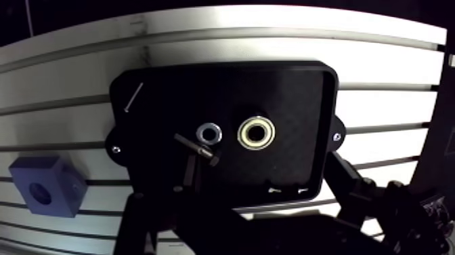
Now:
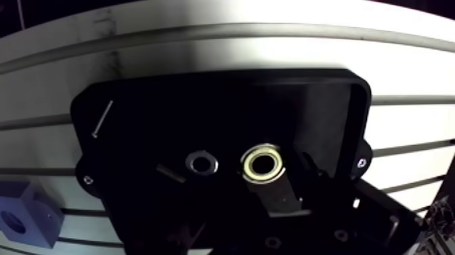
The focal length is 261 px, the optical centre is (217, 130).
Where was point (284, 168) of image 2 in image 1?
[272, 137]
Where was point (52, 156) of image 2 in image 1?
[85, 131]
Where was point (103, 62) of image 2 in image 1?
[136, 54]
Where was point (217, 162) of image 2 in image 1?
[220, 132]
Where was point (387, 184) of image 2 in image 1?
[364, 159]
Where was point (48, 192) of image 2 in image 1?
[76, 165]
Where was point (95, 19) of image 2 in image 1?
[132, 21]
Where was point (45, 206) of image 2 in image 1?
[72, 177]
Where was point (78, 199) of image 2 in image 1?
[103, 170]
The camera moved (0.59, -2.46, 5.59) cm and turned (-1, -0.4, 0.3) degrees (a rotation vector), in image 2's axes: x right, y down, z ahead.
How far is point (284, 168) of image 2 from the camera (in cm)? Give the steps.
In image 1: (272, 137)
Lens distortion: small
Corrected for the turn = (272, 137) rotated by (1, 0.4, -0.3) degrees = (274, 132)
Disparity in y = 132 - 168 = -36 px
Pixels from centre = 132 - 130 = 2 px
Depth = (focal length * move down - pixels from centre * move ahead) / disparity = (261 * (-2.46) - 2 * 5.59) / (-36) = (-642.06 - 11.18) / (-36) = -653.24 / (-36) = 18.1 cm
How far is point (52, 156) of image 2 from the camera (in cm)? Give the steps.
In image 1: (85, 131)
Lens distortion: too large to triangulate
Depth ≈ 18.9 cm
